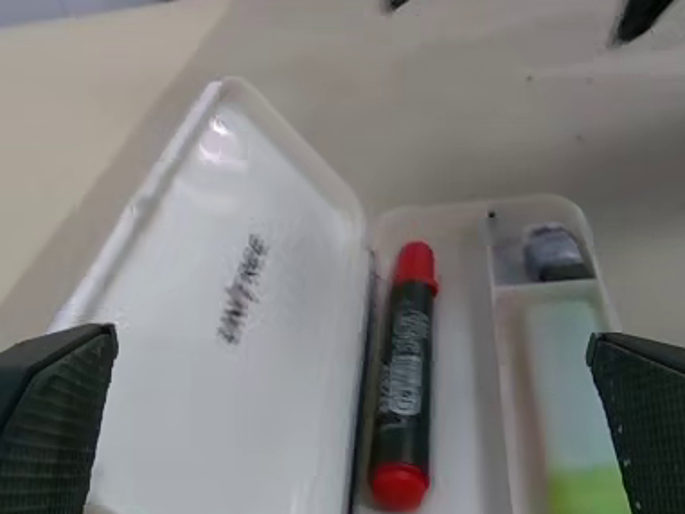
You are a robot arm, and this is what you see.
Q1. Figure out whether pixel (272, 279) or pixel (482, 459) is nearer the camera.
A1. pixel (482, 459)

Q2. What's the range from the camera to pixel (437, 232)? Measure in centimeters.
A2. 30.4

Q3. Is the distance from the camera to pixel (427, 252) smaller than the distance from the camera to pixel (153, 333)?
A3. no

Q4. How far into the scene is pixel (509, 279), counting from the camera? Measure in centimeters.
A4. 27.2

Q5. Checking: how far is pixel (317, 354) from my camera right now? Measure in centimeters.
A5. 24.4

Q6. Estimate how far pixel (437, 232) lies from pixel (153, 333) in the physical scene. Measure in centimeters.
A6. 15.5

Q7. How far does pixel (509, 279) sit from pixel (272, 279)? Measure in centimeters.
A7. 9.2

